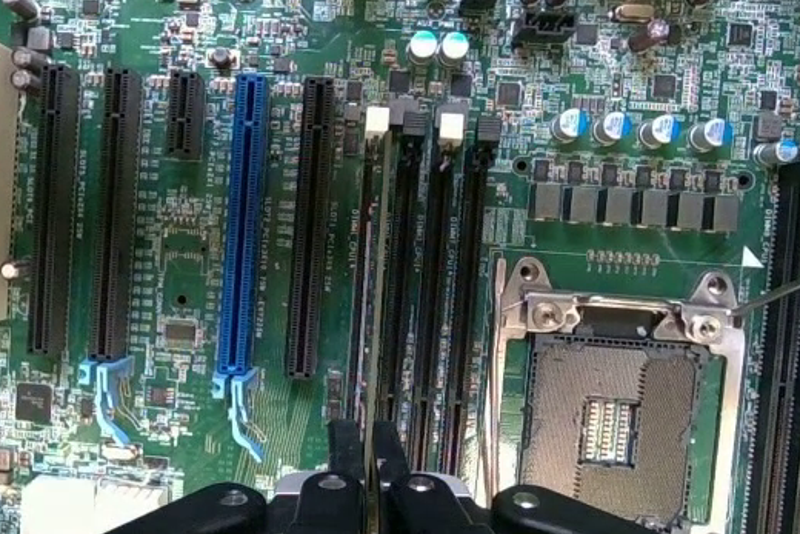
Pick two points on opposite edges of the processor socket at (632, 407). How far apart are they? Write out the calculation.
True size ~ 7.7 cm
Opposite edges: (484, 397), (739, 415)
Size in the image = sqrt((739 - 484)**2 + (415 - 397)**2) = 256 px
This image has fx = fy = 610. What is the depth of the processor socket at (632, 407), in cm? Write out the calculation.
Depth = focal length * true size / size in the image = 610 * 7.7 / 256 = 18.3 cm
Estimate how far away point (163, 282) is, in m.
0.19
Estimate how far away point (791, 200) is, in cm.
17.7
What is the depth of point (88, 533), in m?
0.19
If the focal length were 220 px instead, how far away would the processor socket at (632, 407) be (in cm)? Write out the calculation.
Depth = focal length * true size / size in the image = 220 * 7.7 / 256 = 6.6 cm
